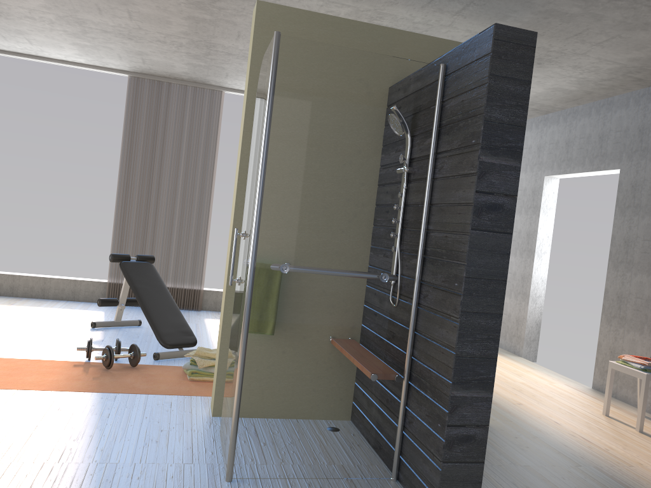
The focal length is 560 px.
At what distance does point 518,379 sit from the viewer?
531 centimetres

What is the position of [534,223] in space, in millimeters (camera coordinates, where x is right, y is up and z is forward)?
(2374, 227, 6389)

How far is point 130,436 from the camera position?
2.99 m

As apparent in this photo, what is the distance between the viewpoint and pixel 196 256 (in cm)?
695

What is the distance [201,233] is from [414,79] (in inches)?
185

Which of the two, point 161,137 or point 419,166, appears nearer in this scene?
point 419,166

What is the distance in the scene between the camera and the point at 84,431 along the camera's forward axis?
9.81 feet

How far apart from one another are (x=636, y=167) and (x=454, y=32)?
2176mm

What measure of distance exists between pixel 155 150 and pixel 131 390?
148 inches

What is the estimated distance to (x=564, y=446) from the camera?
11.8 ft

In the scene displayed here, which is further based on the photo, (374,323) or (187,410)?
(187,410)

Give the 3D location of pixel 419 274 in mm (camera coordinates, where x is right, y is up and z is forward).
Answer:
(464, -152, 2773)

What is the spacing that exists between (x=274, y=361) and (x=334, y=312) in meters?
0.36

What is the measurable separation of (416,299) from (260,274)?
78 centimetres

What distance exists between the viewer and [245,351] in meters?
2.59

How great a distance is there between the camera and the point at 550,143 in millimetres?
6256

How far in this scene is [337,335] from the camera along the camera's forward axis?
8.83 feet

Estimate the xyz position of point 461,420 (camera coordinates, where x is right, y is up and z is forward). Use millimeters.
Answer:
(580, -754, 2411)

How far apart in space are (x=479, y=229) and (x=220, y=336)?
5.75ft

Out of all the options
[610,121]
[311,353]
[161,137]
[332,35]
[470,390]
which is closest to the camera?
[470,390]

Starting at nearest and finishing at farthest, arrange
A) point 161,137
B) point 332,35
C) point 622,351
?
point 332,35
point 622,351
point 161,137

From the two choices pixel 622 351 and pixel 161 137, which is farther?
pixel 161 137

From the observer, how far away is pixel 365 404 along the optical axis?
275 centimetres
